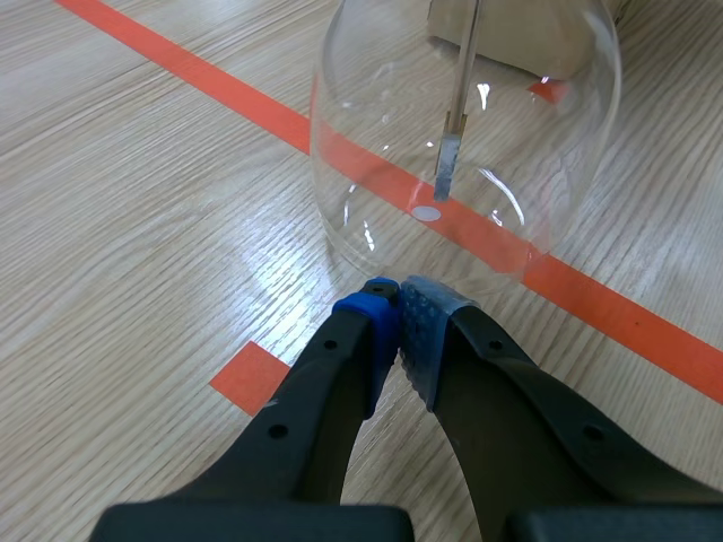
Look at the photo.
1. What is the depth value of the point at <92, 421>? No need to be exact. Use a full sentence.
The point at <92, 421> lies at roughly 0.14 m from the camera.
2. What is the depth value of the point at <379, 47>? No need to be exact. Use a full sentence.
The point at <379, 47> lies at roughly 0.26 m from the camera.
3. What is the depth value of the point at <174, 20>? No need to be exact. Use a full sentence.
The point at <174, 20> lies at roughly 0.27 m from the camera.
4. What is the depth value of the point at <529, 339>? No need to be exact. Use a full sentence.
The point at <529, 339> lies at roughly 0.16 m from the camera.
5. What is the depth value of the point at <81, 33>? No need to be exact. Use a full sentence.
The point at <81, 33> lies at roughly 0.26 m from the camera.
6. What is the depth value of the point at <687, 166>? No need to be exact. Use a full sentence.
The point at <687, 166> lies at roughly 0.21 m from the camera.
